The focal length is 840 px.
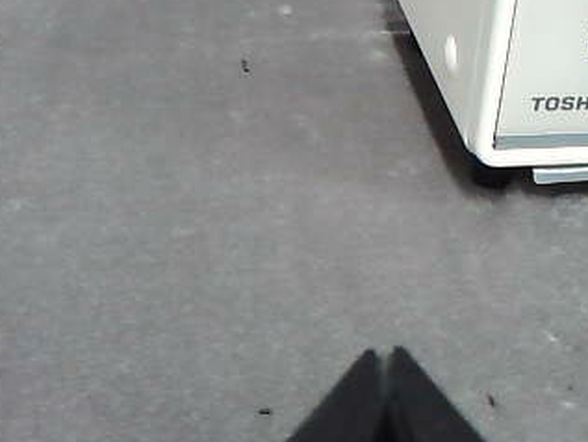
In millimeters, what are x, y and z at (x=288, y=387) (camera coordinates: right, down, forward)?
(-2, 55, 287)

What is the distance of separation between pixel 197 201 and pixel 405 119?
123 mm

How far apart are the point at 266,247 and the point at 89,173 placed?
9.7cm

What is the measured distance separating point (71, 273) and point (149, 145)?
3.74 inches

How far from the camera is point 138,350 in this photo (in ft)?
0.99

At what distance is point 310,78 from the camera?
18.47 inches

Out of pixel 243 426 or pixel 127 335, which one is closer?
pixel 243 426

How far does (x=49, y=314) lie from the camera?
0.32 m

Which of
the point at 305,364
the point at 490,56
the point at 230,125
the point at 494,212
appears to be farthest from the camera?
the point at 230,125

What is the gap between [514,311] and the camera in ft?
1.03

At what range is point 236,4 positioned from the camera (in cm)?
55.3

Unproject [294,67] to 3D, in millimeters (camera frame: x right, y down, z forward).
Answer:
(0, -88, 480)

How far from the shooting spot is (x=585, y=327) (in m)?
0.31

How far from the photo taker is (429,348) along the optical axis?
300 mm

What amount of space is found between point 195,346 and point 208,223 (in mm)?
72

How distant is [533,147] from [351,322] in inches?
4.26

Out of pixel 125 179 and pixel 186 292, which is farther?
pixel 125 179

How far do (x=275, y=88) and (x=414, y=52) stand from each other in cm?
9.5

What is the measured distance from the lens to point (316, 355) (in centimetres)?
29.9

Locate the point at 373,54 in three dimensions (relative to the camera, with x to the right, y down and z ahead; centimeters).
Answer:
(4.7, -9.9, 49.5)

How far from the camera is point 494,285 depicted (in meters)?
0.33

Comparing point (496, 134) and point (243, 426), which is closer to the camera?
point (243, 426)

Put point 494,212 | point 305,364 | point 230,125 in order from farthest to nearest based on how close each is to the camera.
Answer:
point 230,125, point 494,212, point 305,364
